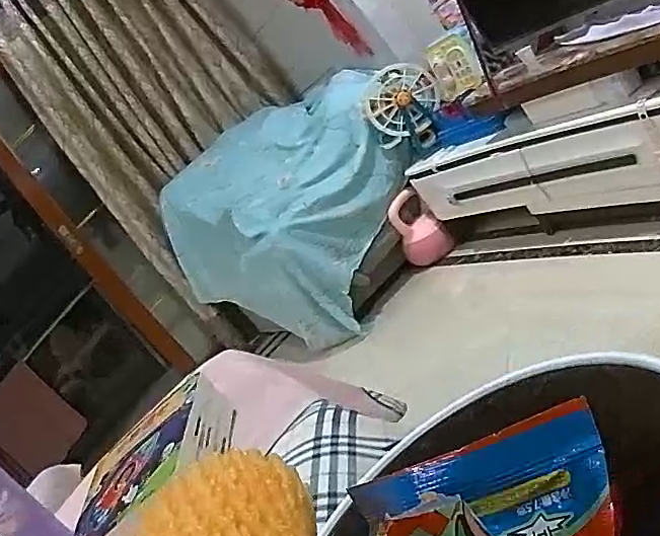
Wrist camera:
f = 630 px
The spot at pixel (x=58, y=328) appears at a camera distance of 3.67 m.
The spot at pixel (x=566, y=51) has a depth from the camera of 1.35 m.
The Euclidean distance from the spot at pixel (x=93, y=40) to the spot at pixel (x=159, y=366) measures 2.02 m.
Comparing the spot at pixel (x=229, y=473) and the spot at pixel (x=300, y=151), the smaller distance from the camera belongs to the spot at pixel (x=229, y=473).
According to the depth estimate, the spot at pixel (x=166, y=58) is 2.75 m from the camera.
